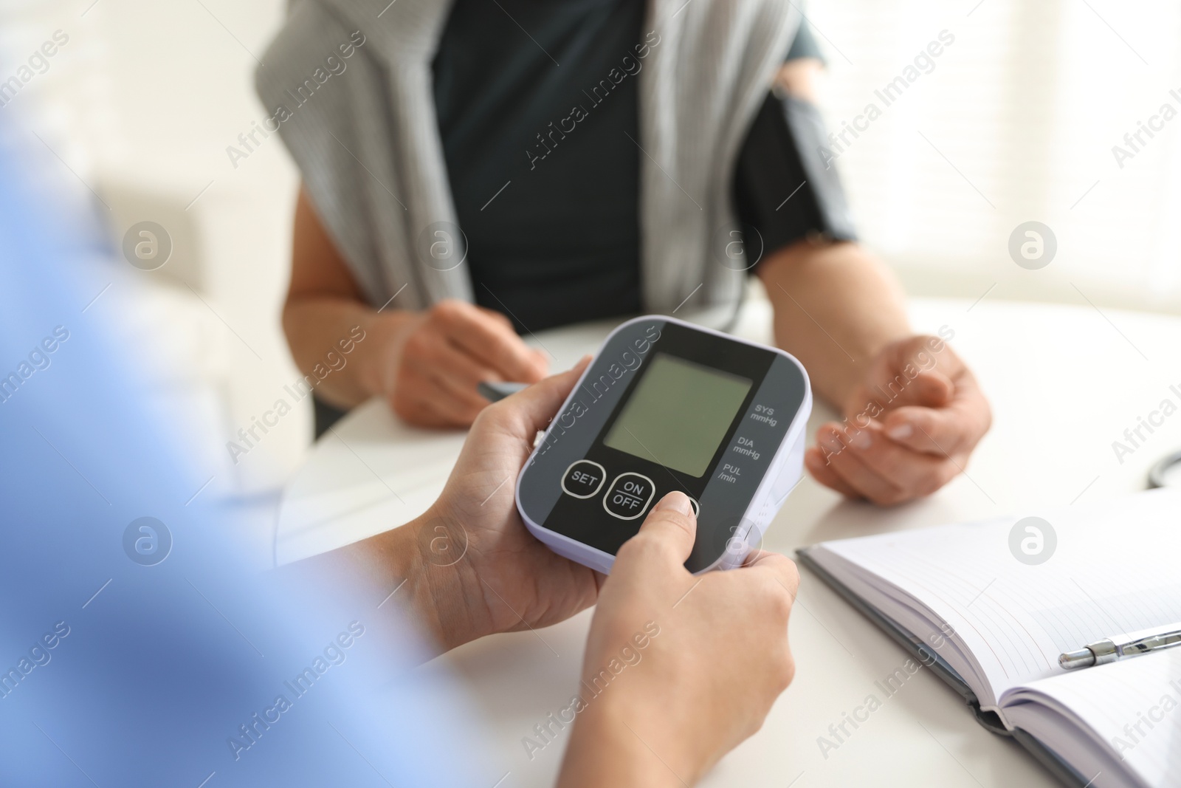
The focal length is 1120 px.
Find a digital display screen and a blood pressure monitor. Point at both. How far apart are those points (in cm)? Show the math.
Digital display screen: pixel (678, 413), depth ≈ 52.6 cm
Blood pressure monitor: pixel (670, 444), depth ≈ 51.6 cm
Difference in the image plane ≈ 1.5 cm
Depth difference = 52.6 - 51.6 = 1.0 cm
Straight-line distance = sqrt(difference in the image plane^2 + depth difference^2) = sqrt(1.5^2 + 1.0^2) = 1.8 cm
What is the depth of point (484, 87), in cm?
83.9
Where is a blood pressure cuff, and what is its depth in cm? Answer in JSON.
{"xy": [789, 179], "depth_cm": 79.9}
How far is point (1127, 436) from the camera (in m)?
0.644
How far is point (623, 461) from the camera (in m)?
0.516
